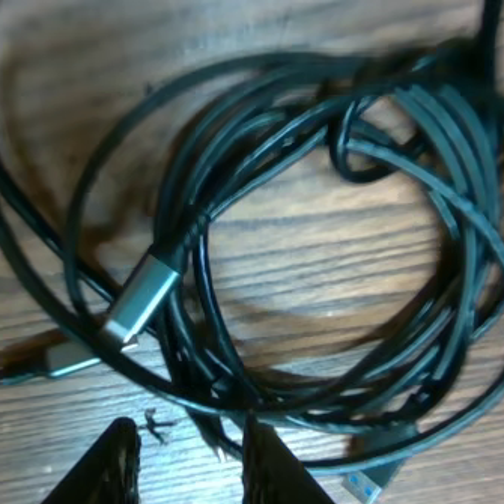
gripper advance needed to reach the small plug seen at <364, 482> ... 5.7 centimetres
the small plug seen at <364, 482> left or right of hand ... right
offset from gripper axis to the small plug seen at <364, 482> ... right: 6.3 centimetres and down: 7.8 centimetres
